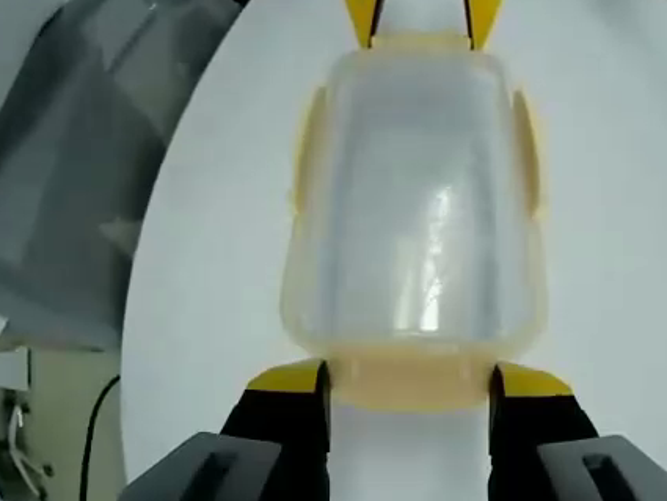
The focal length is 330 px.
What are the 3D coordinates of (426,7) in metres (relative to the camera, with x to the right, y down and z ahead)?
(0.090, -0.274, 0.290)

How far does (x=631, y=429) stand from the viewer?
139mm

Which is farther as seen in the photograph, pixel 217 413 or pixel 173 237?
pixel 173 237

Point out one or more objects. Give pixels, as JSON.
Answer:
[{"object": "container", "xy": [418, 206]}]

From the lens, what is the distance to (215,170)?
26.1 centimetres

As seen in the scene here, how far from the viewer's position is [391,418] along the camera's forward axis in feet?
0.600

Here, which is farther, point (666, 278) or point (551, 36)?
point (551, 36)

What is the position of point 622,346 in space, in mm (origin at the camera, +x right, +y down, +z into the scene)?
(194, 75, 160)

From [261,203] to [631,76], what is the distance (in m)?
0.414

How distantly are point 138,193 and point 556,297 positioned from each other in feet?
1.236

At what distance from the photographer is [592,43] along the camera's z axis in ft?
0.795

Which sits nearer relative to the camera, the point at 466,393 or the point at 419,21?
the point at 466,393

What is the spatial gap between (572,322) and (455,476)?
0.127 m

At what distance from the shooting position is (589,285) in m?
0.179

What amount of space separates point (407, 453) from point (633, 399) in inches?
6.52

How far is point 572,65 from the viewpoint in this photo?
236 millimetres

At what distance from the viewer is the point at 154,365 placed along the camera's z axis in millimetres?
221

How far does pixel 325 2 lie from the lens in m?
0.319
